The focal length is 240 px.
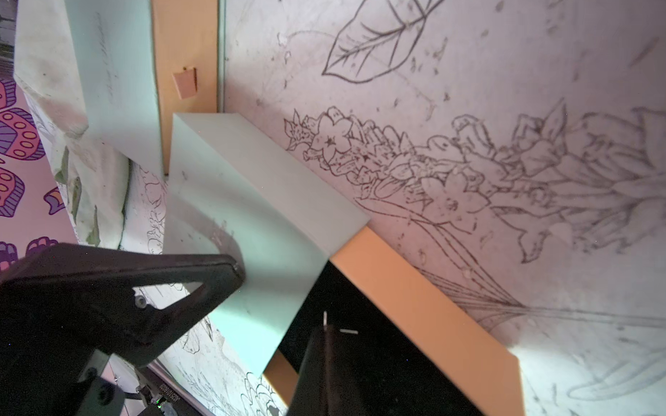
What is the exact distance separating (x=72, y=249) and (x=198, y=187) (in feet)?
0.182

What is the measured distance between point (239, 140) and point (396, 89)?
2.74 inches

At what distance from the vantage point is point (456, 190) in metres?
0.088

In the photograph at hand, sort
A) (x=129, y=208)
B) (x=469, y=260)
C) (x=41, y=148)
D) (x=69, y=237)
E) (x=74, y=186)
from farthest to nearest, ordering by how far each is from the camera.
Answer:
(x=69, y=237) → (x=41, y=148) → (x=74, y=186) → (x=129, y=208) → (x=469, y=260)

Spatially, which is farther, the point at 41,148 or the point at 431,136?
the point at 41,148

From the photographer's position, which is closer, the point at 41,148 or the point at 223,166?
the point at 223,166

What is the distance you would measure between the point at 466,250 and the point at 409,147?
4.2 cm

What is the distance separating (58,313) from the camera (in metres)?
0.095

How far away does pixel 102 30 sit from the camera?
0.112 m

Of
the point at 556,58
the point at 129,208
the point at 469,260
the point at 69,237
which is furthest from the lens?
the point at 69,237

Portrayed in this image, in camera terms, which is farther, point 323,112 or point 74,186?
point 74,186

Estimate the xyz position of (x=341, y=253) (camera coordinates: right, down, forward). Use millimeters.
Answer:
(3, 15, 85)

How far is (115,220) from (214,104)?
22.8 centimetres

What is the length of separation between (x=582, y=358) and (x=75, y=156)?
1.337 ft

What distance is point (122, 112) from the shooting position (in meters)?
0.123

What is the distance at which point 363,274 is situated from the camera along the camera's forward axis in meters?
0.083

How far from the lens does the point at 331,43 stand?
95 millimetres

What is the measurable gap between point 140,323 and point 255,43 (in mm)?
137

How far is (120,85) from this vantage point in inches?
4.62

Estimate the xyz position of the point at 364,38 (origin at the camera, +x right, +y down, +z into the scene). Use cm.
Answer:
(1.2, -5.8, 8.9)

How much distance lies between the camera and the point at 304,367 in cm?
7.4

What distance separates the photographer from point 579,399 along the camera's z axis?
88 mm

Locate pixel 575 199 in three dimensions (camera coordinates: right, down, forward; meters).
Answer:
(0.071, -0.002, 0.073)
